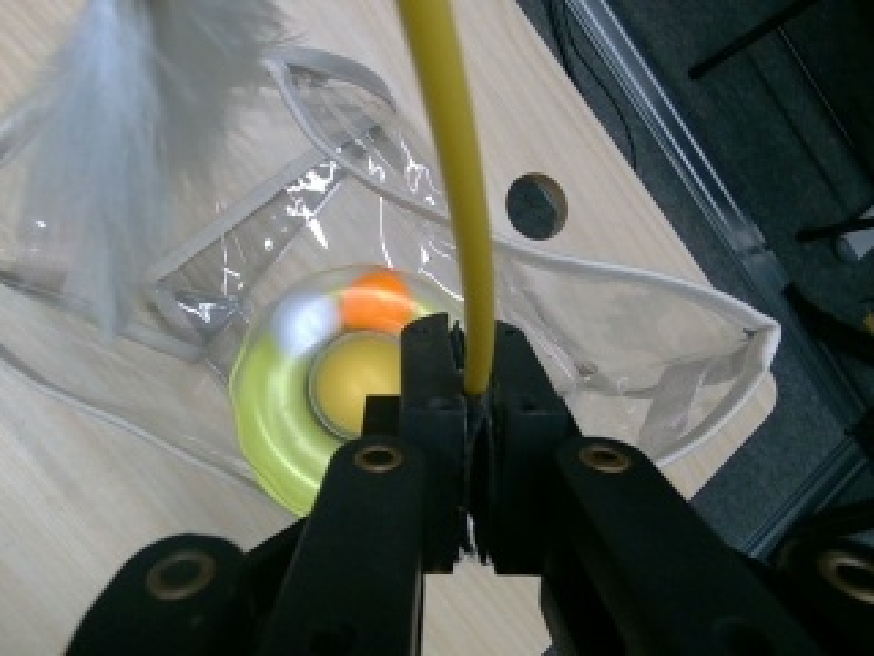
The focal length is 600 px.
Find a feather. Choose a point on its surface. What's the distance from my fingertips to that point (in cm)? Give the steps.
Where the fingertips would meet: at (452, 362), depth ≈ 11.2 cm
Feather: at (154, 64), depth ≈ 37.3 cm
Forward = object depth - fingertip depth = 37.3 - 11.2 = 26.1 cm
Right of the fingertips ≈ -16.8 cm
Down from the fingertips ≈ -17.3 cm
Total distance = sqrt(forward^2 + right^2 + down^2) = sqrt(26.1^2 + (-16.8)^2 + (-17.3)^2) = 35.5 cm
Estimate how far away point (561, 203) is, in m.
0.45
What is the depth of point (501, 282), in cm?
42.3
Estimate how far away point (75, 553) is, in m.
0.35
